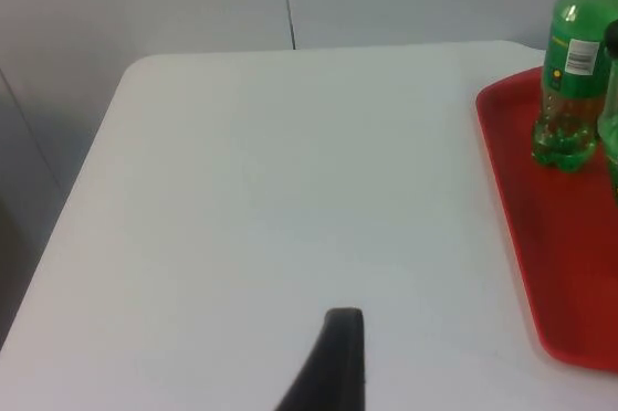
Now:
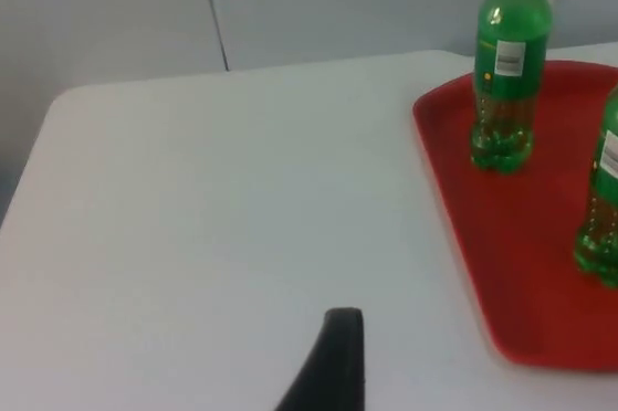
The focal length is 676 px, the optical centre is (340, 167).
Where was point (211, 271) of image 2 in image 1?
[267, 243]
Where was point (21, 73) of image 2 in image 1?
[100, 38]
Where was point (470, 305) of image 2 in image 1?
[519, 300]
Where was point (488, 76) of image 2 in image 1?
[557, 74]
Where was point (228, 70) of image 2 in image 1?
[295, 48]
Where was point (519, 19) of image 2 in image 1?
[594, 17]
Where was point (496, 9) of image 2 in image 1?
[573, 7]
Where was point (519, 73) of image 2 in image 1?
[589, 72]
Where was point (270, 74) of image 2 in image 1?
[336, 55]
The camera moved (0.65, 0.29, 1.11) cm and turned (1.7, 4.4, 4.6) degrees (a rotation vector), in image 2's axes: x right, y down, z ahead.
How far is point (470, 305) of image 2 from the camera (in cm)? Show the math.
Match in image 1: (519, 300)
Lens distortion: small
With the camera's turn undone = (519, 300) rotated by (-1.7, -4.4, -4.6) degrees = (476, 306)
Parallax in x = 476 − 470 = 6 px, too small to triangulate
Depth ≈ 55.0 cm
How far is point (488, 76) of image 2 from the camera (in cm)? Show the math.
Match in image 1: (557, 74)
Lens distortion: small
With the camera's turn undone = (557, 74) rotated by (-1.7, -4.4, -4.6) degrees = (493, 81)
Parallax in x = 493 − 488 = 5 px, too small to triangulate
Depth ≈ 60.2 cm
